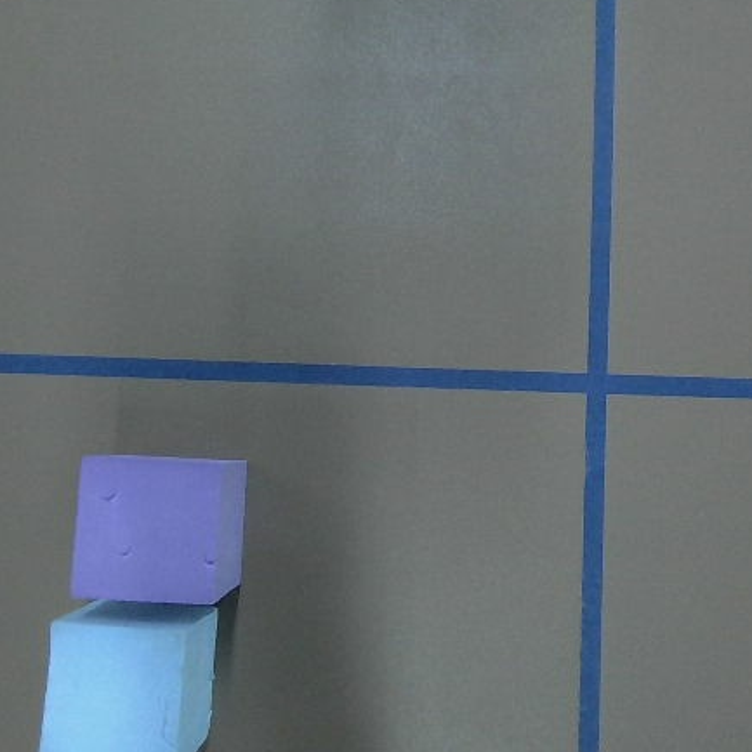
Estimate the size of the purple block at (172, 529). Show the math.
Real size ~ 7.6 cm
Opposite edges: (76, 525), (243, 533)
Size in pixels = sqrt((243 - 76)**2 + (533 - 525)**2) = 167 px
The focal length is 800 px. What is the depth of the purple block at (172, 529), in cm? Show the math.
Distance from the camera = focal length * real size / size in pixels = 800 * 7.6 / 167 = 36.4 cm
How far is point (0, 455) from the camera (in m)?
0.41
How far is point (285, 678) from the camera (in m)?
0.40
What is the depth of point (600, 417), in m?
0.41
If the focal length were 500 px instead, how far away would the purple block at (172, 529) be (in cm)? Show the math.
Distance from the camera = focal length * real size / size in pixels = 500 * 7.6 / 167 = 22.8 cm
